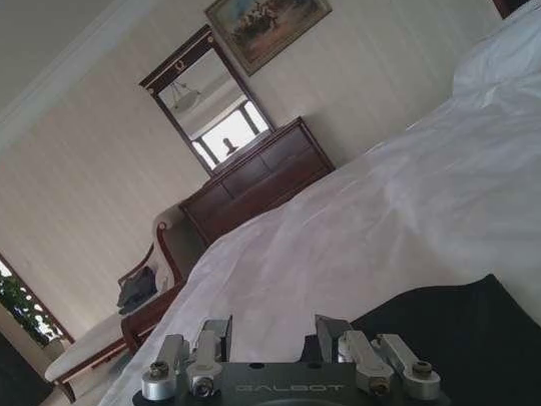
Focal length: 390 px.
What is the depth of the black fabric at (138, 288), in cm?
343.5
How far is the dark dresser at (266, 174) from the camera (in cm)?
299.4
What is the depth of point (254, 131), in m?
3.279
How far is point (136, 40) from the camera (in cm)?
323.8
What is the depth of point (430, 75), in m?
3.006
